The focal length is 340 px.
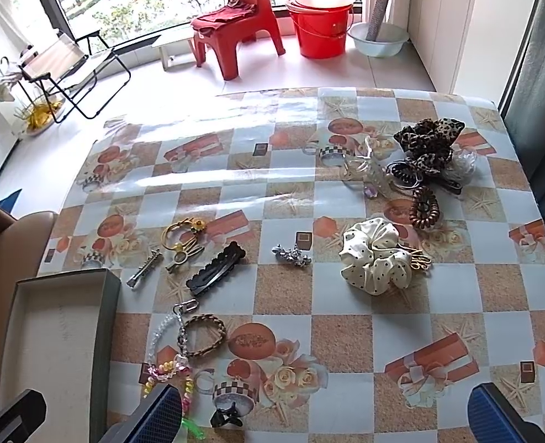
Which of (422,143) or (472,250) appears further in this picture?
(422,143)

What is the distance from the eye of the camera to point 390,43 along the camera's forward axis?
61.49 inches

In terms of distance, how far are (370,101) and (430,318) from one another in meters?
0.378

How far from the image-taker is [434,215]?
386 millimetres

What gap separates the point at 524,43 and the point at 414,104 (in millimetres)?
252

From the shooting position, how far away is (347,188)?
0.452m

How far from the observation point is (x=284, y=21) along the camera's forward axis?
6.185 feet

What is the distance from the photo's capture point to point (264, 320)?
36.5 cm

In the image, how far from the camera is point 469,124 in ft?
1.608

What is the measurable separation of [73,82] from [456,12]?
197.2 centimetres

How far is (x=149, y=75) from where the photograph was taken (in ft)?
6.520

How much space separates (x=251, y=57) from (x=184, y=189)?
163.8cm

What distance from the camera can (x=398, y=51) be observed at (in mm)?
1635

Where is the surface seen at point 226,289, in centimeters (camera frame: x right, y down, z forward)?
(-5.5, 7.9, 39.6)

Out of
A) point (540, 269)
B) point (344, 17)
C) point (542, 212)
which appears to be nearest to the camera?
point (540, 269)

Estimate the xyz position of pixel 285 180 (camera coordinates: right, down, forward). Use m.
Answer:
(0.018, -0.058, 0.478)

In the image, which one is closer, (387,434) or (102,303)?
(387,434)
